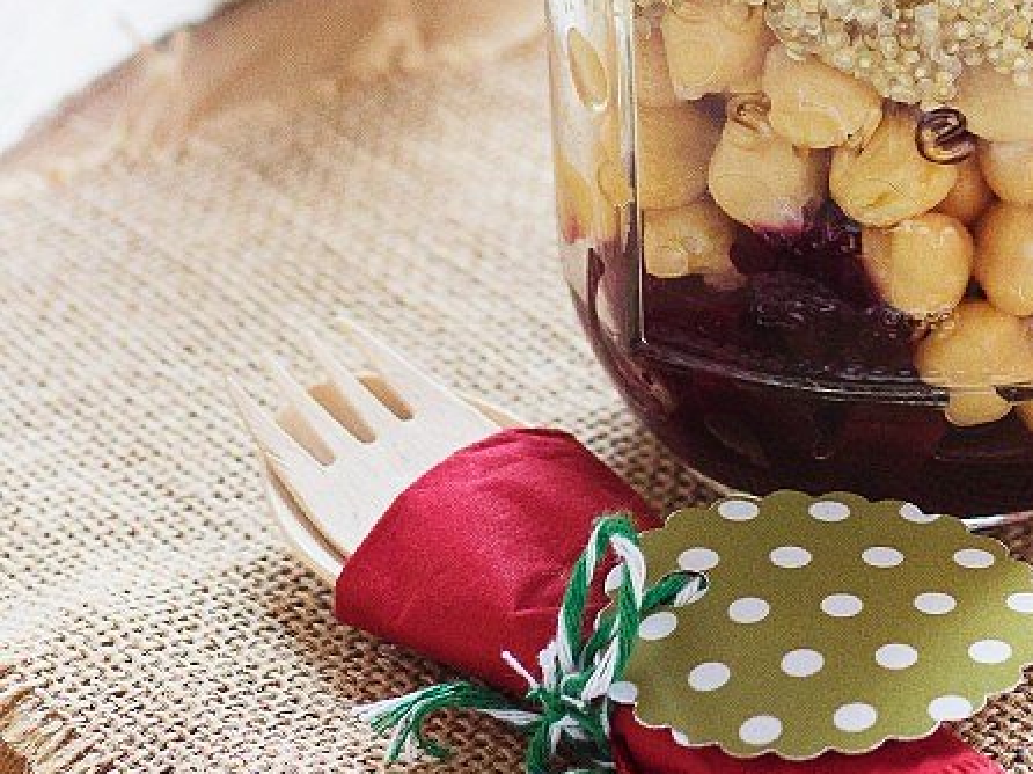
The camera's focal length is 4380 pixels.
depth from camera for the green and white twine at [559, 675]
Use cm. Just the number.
54.9
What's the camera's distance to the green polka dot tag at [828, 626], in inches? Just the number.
21.8
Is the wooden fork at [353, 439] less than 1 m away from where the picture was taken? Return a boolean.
true
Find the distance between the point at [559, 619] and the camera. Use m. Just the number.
0.552
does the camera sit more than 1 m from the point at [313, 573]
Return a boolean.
false
